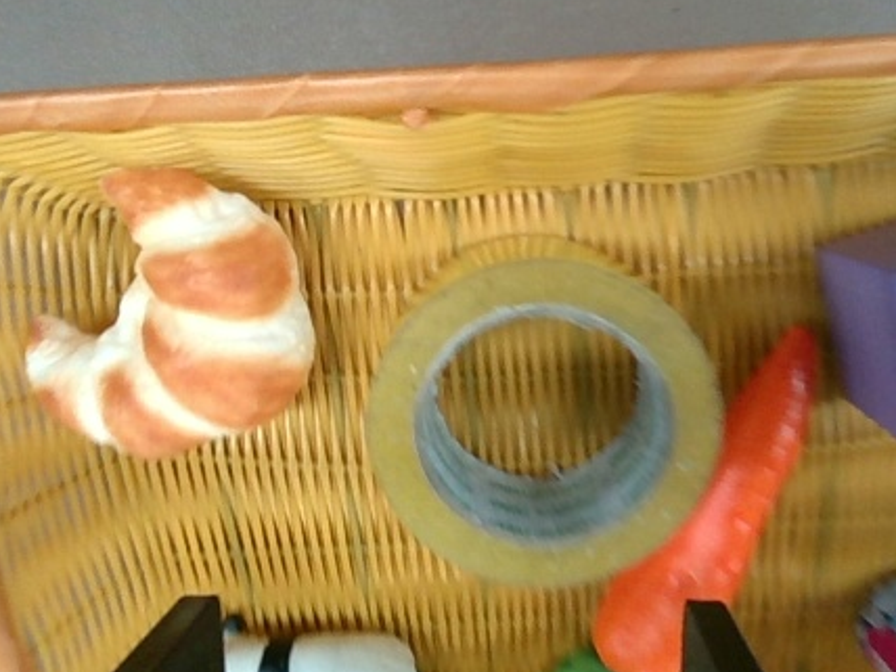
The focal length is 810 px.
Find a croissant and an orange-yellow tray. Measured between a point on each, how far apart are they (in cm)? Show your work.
Croissant: at (189, 342), depth: about 24.8 cm
Orange-yellow tray: at (455, 95), depth: about 22.1 cm
Gap in the image plane: about 10.7 cm
Depth gap = 24.8 - 22.1 = 2.7 cm
Total distance = sqrt(gap in the image plane^2 + depth gap^2) = sqrt(10.7^2 + 2.7^2) = 11.0 cm
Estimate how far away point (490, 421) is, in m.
0.309
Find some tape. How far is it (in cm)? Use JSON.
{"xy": [545, 411], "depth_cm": 30.9}
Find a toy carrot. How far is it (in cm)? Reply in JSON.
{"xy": [721, 516], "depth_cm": 28.4}
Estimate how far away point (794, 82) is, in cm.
22.2
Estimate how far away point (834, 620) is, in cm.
32.7
